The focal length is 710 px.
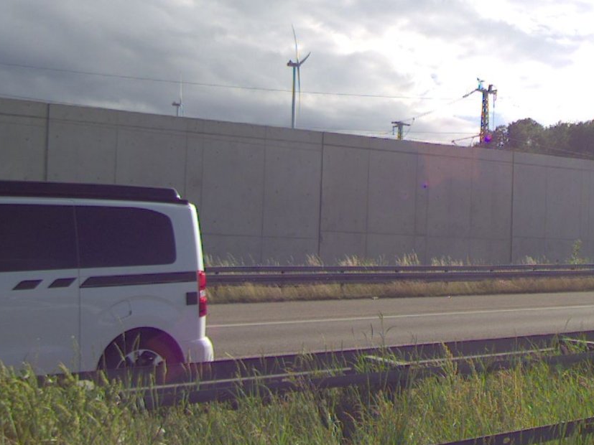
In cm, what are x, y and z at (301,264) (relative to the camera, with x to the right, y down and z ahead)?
(6, 40, 711)

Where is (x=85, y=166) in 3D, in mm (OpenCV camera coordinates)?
(-6907, -1758, 23930)

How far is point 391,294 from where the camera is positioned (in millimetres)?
20203

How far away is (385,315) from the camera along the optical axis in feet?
47.0

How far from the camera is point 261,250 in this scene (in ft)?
22.3

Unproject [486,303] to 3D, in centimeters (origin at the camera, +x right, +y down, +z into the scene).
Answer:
(460, 190, 1678)

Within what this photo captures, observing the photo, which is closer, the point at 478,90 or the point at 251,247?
the point at 251,247

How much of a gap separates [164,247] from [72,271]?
2.60 ft

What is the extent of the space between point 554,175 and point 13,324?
31477 mm

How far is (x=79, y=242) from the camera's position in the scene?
614 centimetres

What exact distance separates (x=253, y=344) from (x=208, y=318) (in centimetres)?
54

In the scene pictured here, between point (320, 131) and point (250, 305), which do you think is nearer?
point (250, 305)

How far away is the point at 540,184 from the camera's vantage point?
108 feet

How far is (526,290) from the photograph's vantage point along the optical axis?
21970mm

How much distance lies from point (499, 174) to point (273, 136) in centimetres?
1139

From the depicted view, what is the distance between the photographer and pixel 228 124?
26.1 metres

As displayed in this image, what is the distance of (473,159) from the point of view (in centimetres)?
3126

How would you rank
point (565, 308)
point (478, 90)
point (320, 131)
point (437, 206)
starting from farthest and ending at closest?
point (478, 90), point (437, 206), point (320, 131), point (565, 308)

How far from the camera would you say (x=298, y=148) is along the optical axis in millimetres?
27375

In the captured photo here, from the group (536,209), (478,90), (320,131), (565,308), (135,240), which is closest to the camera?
(135,240)

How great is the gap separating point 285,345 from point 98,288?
1881 millimetres

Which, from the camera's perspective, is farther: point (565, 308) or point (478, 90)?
point (478, 90)

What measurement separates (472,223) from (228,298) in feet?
85.1
